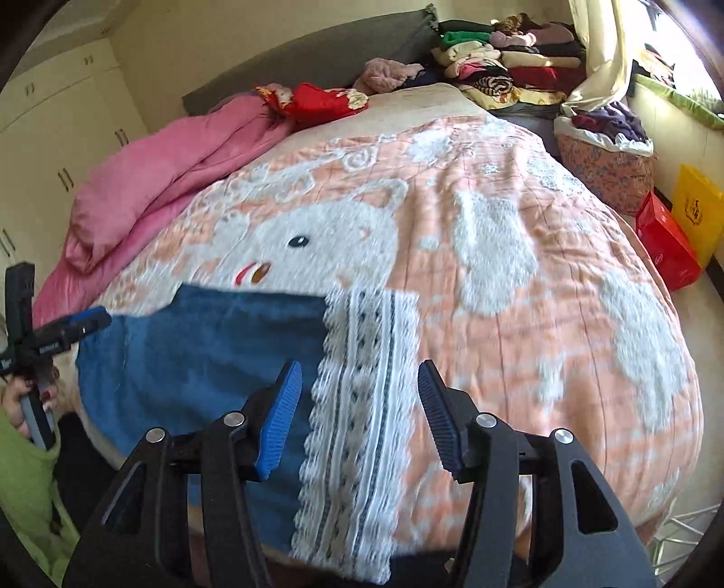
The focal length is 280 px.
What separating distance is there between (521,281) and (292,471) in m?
0.23

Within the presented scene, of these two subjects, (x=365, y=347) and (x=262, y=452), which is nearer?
(x=262, y=452)

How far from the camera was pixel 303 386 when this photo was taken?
19.0 centimetres

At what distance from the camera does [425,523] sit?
0.414ft

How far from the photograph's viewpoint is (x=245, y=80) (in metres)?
1.56

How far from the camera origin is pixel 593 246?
0.20m

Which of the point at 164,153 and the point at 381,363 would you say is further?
the point at 164,153

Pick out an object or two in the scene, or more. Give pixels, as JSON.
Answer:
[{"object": "white lace hem band", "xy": [362, 407]}, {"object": "red box", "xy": [665, 244]}]

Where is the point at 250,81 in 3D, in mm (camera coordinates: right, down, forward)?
(-849, -1688, 1558)

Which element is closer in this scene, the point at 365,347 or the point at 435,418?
the point at 435,418

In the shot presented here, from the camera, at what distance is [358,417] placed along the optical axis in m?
0.16

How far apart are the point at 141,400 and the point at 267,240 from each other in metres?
0.27

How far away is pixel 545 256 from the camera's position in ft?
0.71

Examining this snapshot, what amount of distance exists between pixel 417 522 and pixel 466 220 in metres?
0.27

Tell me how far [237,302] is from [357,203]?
0.692ft

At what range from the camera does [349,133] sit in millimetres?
710

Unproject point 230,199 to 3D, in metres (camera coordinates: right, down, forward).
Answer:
(-0.292, -0.221, 0.554)

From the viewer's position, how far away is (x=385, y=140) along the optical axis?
537 mm
